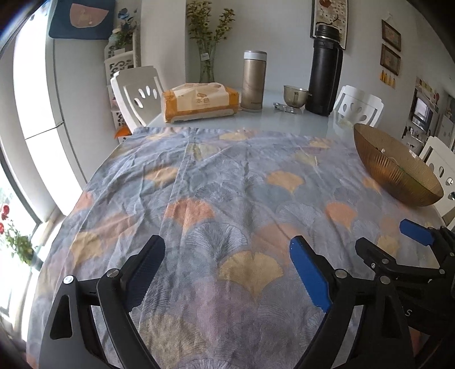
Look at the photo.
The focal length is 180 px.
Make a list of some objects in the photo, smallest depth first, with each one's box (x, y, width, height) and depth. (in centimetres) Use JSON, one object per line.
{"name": "orange tissue pack", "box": [162, 83, 77, 40], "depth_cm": 38.2}
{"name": "gold tumbler", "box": [240, 51, 27, 61], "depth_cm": 39.8}
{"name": "black thermos", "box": [305, 24, 38, 92], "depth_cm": 42.4}
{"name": "white plastic chair", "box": [111, 66, 52, 66], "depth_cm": 53.0}
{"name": "small metal cup", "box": [284, 85, 26, 23], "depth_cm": 56.4}
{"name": "white plastic chair", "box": [333, 85, 51, 42], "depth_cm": 67.7}
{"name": "glass flower vase", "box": [198, 42, 18, 41], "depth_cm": 71.6}

